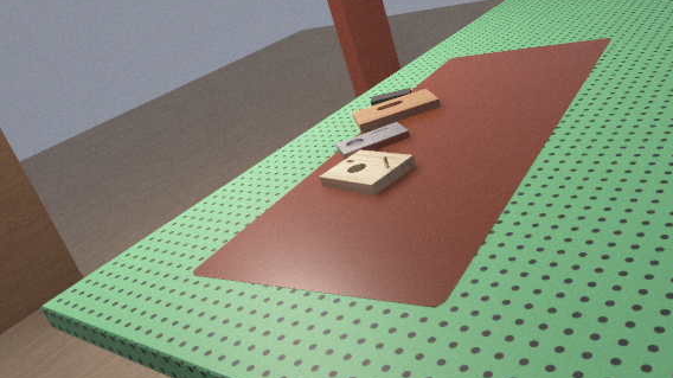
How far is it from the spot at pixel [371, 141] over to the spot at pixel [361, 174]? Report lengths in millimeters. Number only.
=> 109
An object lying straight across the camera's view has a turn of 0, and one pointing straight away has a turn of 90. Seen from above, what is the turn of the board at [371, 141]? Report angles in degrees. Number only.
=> 13
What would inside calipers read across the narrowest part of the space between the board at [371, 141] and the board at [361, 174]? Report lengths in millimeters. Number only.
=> 14
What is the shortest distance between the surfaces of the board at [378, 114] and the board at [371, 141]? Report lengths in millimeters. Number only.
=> 30
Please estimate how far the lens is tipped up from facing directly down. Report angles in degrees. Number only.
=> 67
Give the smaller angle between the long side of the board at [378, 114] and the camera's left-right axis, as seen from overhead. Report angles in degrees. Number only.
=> 8
